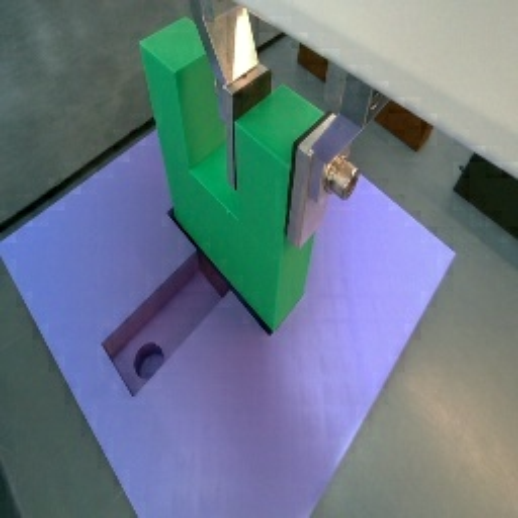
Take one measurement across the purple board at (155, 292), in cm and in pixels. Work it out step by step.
Real size ≈ 24.3 cm
Edge pixels: (31, 222), (365, 411)
Size in the image = √((365 − 31)² + (411 − 222)²) = 384 px
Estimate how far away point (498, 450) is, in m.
0.222
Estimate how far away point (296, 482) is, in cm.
16.2
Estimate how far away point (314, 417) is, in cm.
17.6
